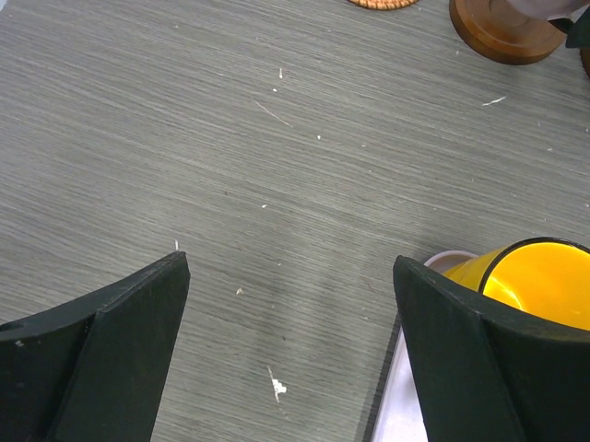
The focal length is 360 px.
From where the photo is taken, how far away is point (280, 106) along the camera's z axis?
0.970ft

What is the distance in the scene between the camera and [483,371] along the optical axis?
0.079 metres

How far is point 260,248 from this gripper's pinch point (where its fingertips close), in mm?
116

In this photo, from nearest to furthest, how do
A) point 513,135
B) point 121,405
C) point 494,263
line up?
point 121,405 < point 494,263 < point 513,135

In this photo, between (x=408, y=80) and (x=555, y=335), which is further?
(x=408, y=80)

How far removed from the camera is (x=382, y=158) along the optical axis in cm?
28.9

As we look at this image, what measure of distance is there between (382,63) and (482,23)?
10.0cm

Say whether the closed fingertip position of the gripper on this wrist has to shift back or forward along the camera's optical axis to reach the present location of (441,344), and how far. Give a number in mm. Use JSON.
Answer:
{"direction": "back", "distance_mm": 48}

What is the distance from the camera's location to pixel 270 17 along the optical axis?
31.8 centimetres

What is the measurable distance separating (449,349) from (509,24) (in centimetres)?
34.0

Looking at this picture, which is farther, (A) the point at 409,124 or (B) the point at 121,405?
(A) the point at 409,124

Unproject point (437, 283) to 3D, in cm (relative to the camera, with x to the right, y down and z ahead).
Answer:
(4.4, 1.9, 11.1)

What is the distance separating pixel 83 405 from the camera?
0.249 ft

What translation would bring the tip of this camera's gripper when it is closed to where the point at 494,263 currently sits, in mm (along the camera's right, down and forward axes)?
(103, 4, 32)

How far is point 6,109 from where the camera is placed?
0.914ft

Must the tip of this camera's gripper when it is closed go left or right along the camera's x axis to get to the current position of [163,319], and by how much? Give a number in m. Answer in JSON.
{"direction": "left", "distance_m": 0.042}

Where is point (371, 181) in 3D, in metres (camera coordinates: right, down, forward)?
(0.059, -0.032, 0.283)

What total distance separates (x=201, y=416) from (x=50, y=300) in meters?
0.129

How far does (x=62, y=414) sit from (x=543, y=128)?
37.1 centimetres

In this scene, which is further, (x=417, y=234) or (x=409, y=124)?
(x=409, y=124)

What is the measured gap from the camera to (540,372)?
6.1cm

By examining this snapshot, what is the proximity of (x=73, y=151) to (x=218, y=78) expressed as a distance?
12.6 cm

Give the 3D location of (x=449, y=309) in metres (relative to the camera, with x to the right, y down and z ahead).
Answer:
(0.041, 0.023, 0.097)

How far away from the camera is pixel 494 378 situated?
0.075 meters

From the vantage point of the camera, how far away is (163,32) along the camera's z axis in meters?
0.307

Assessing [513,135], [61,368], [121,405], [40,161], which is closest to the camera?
[61,368]

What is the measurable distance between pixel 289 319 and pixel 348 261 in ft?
0.194
